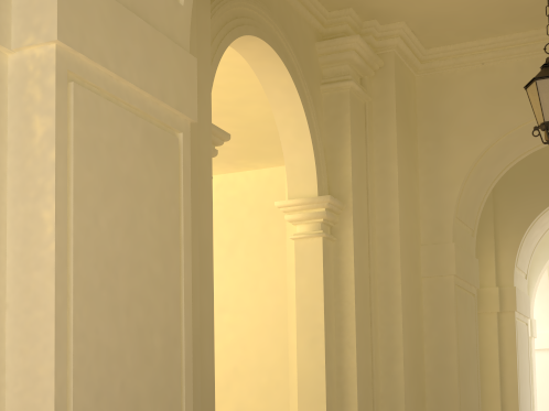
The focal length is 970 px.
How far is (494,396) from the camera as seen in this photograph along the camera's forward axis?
1636cm

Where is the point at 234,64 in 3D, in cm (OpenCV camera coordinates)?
(-56, -194, 1390)

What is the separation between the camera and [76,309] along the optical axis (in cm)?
490

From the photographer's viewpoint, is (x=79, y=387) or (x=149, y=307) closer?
(x=79, y=387)

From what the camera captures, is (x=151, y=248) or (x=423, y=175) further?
(x=423, y=175)

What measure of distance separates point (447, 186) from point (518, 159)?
5.31 feet

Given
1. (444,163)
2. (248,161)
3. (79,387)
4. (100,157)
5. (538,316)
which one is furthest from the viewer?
(538,316)

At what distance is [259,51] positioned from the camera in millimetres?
10486

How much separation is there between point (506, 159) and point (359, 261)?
3.33 metres

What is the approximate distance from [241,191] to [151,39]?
13425mm

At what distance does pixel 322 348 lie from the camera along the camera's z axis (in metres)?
10.9

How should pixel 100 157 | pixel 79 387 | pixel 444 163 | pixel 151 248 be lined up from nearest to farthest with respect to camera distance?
1. pixel 79 387
2. pixel 100 157
3. pixel 151 248
4. pixel 444 163

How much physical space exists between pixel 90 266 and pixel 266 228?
13868 mm

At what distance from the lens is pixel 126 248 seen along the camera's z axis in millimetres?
5409

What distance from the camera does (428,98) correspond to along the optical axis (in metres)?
13.3

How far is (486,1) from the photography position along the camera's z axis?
466 inches

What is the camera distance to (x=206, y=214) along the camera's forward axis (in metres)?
8.02

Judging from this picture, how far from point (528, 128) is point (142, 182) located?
847 cm

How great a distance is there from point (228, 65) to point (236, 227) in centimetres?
576

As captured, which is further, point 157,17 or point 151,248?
point 157,17

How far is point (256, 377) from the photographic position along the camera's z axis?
18.4 meters

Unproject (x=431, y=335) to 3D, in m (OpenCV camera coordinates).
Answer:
(2.07, 1.70, 12.57)

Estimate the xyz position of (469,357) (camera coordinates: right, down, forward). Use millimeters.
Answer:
(2665, 2073, 13047)
